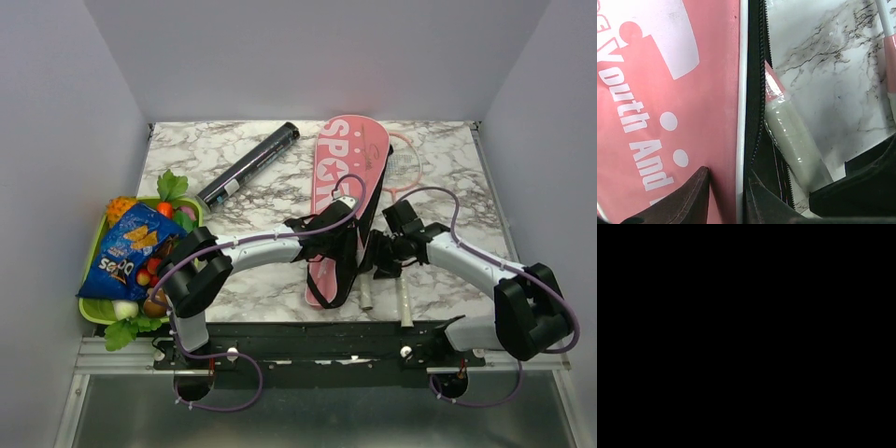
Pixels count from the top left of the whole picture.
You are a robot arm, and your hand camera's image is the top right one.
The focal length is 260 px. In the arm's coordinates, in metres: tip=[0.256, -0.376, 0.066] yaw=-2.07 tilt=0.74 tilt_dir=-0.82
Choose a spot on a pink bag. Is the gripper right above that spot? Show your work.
Pink bag: at (623, 78)
Spot straight below the gripper: (726, 173)
Gap right in the picture ≈ -0.057 m
Gap up in the picture ≈ 0.054 m
Picture right, in the arm's axes = (cos(yaw), sin(yaw)) = (cos(-2.07), sin(-2.07)) = (-0.479, -0.878)
Picture up, in the arm's axes = (-sin(yaw), cos(yaw)) = (0.878, -0.479)
Move = gap right × picture right + gap up × picture up = -0.057 × (-0.479, -0.878) + 0.054 × (0.878, -0.479) = (0.075, 0.024) m
Goal = tip + move = (0.256, -0.376) + (0.075, 0.024) = (0.331, -0.352) m
Distance to move = √(0.075² + 0.024²) = 0.079 m
Lined up (within 0.02 m)? 0.079 ≥ 0.02, so no
